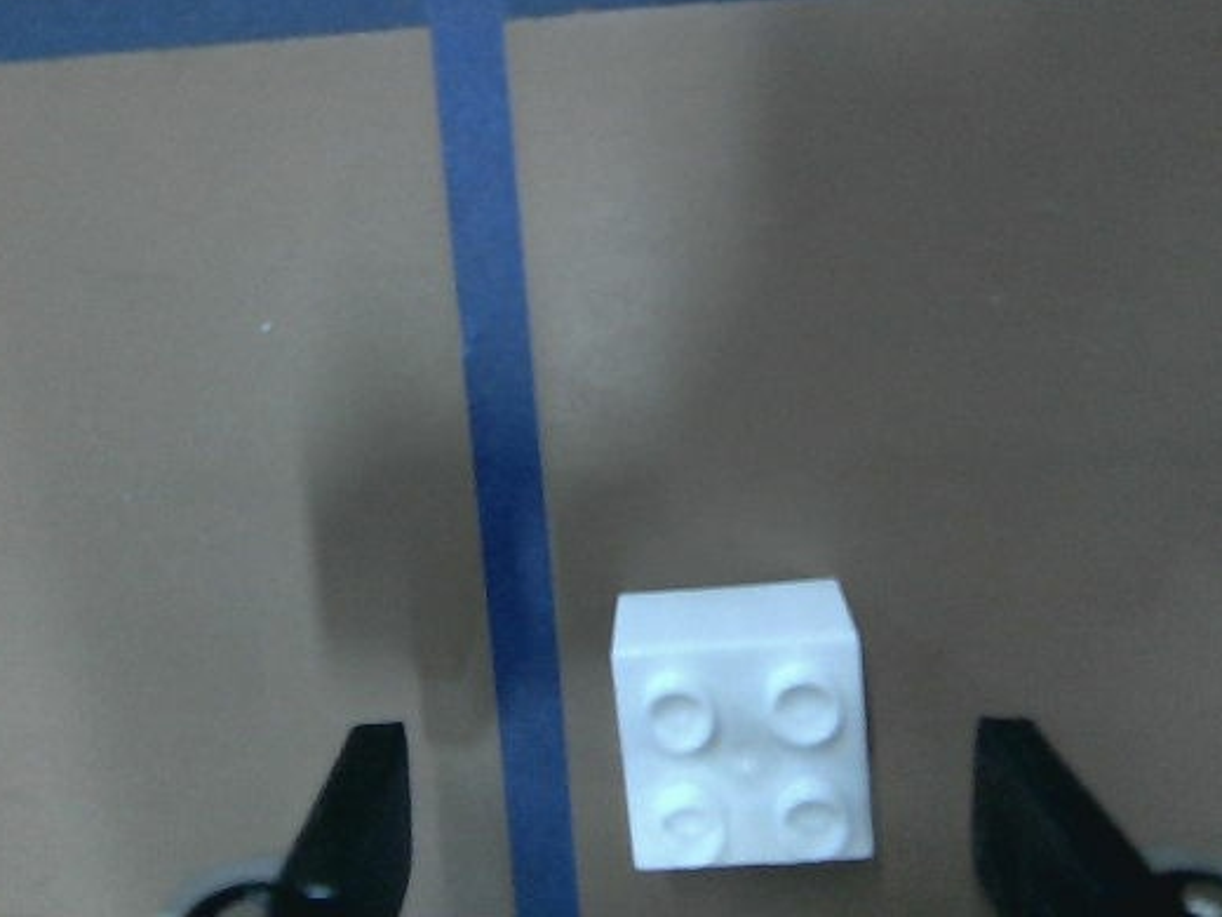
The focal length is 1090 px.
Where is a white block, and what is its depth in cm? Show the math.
Position in the image: (736, 680)
Opposite edges: (731, 588), (751, 863)
Apparent size = √((751 - 731)² + (863 - 588)²) = 276 px
Physical size ≈ 3.6 cm
Distance = focal length · physical size / apparent size = 1090 · 3.6 / 276 = 14.2 cm
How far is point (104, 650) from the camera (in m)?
0.17
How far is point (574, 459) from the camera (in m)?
0.16
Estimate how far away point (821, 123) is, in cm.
14.7
